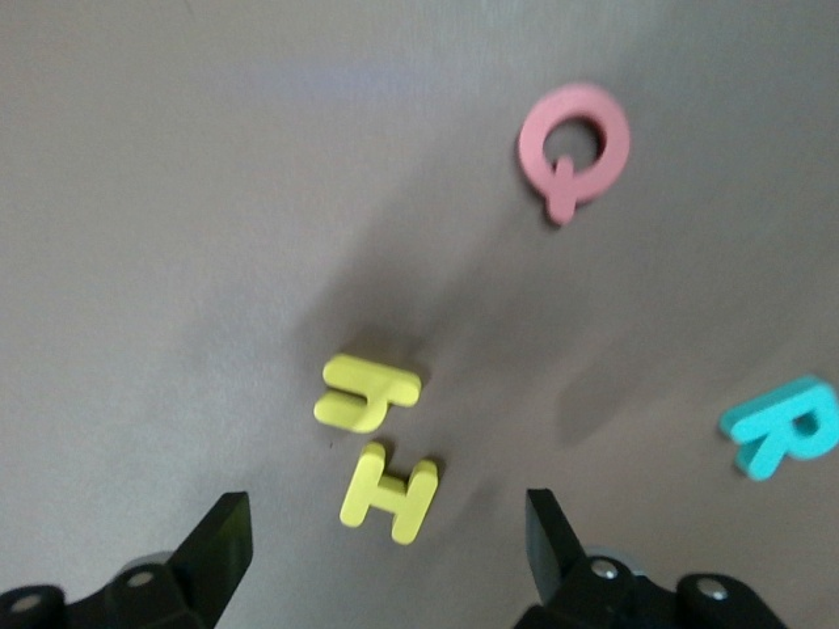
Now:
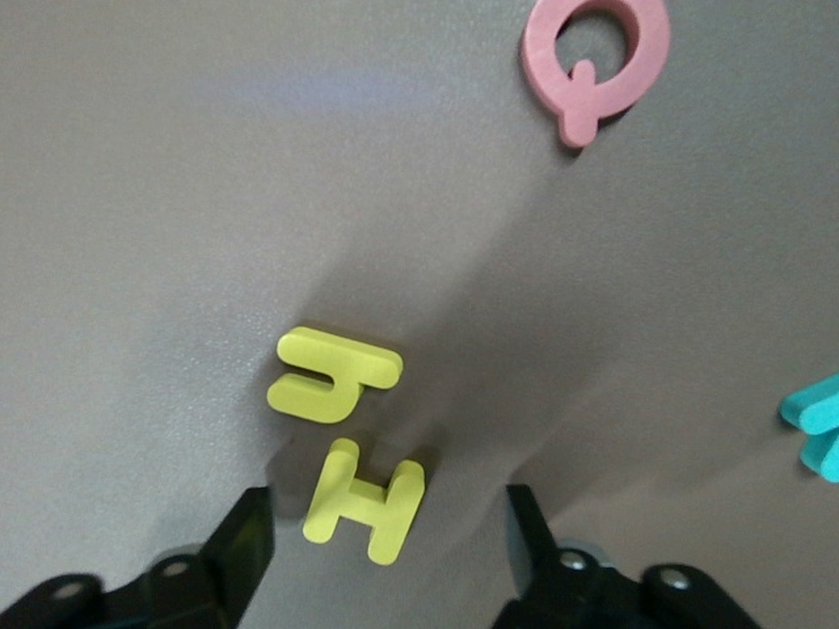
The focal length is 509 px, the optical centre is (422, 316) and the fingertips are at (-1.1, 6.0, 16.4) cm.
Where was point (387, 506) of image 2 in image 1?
[407, 497]
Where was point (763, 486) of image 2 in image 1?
[706, 483]
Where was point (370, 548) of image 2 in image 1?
[393, 530]
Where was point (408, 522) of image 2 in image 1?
[424, 510]
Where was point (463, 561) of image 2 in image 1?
[469, 541]
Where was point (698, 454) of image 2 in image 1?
[655, 457]
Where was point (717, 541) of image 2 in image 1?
[670, 528]
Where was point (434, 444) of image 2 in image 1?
[446, 447]
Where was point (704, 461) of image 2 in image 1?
[660, 463]
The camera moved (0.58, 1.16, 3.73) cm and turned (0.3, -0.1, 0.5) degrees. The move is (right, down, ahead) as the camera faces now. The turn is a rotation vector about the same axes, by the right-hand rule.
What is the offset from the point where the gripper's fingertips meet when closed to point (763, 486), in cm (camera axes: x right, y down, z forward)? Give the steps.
Match in image 1: (706, 483)
Lens distortion: small
Corrected for the turn = (706, 483) rotated by (-0.3, 0.1, -0.5) degrees = (709, 484)
Disparity in x = 709 - 763 = -54 px
Pixels from centre = 709 - 422 = 287 px
Depth = (focal length × move right - pixels from centre × move ahead) / disparity = (509 × 0.58 - 287 × 3.73) / (-54) = (295.22 - 1070.51) / (-54) = -775.29 / (-54) = 14.4 cm
Right of the camera ≈ 9.8 cm
Down from the camera ≈ 4.9 cm
Offset = (right, down, depth) - fingertips = (9.8, 4.9, 14.4) - (-1.1, 6.0, 16.4) = (10.9, -1.1, -2.0) cm
Between the fingers? no
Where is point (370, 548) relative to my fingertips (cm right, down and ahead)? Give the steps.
Match in image 1: (393, 530)
Lens distortion: small
Corrected for the turn = (393, 530) rotated by (-0.3, 0.1, -0.5) degrees = (396, 533)
Disparity in x = 396 - 370 = 26 px
Pixels from centre = 396 - 422 = -26 px
Depth = (focal length × move right - pixels from centre × move ahead) / disparity = (509 × 0.58 - (-26) × 3.73) / 26 = (295.22 - (-96.98)) / 26 = 392.2 / 26 = 15.1 cm
Right of the camera = (x - centre x) × depth / focal length = (370 - 422) × 15.1 / 509 = -1.5 cm
Down from the camera = (y - centre y) × depth / focal length = (548 - 316) × 15.1 / 509 = 6.9 cm
Offset = (right, down, depth) - fingertips = (-1.5, 6.9, 15.1) - (-1.1, 6.0, 16.4) = (-0.4, 0.9, -1.3) cm
Between the fingers? yes
